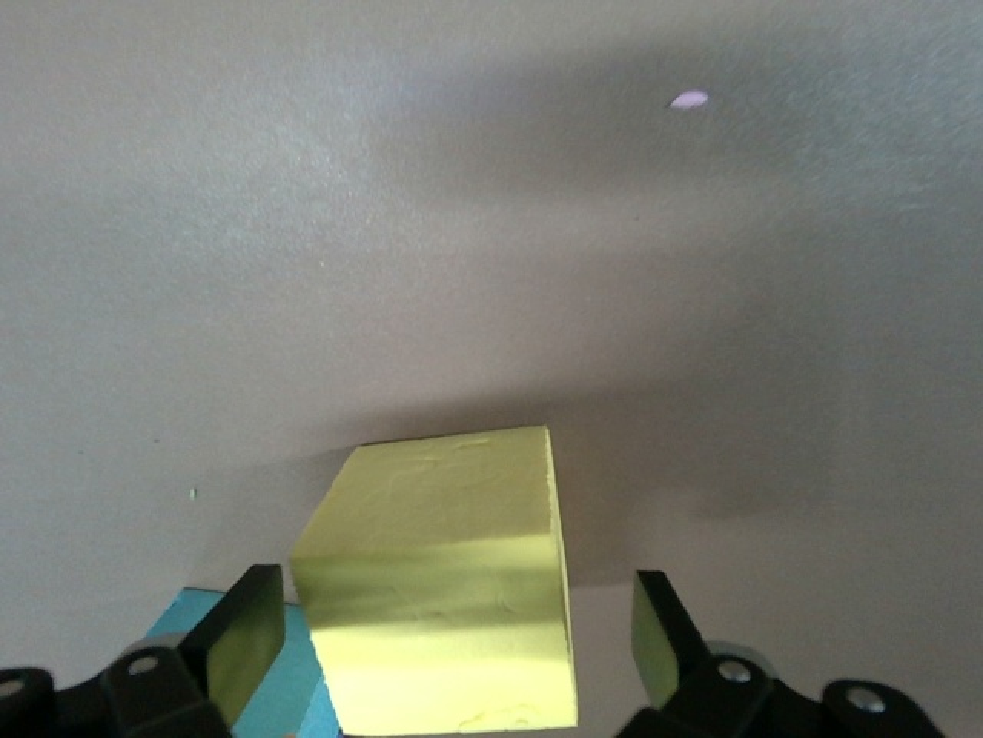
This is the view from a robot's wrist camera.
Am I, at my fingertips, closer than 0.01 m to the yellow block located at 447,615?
no
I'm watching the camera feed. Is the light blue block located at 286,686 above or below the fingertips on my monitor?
below
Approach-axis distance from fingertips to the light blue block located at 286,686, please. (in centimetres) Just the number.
2
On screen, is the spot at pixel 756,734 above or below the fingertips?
below
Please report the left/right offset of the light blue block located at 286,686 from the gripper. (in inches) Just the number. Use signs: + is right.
-2
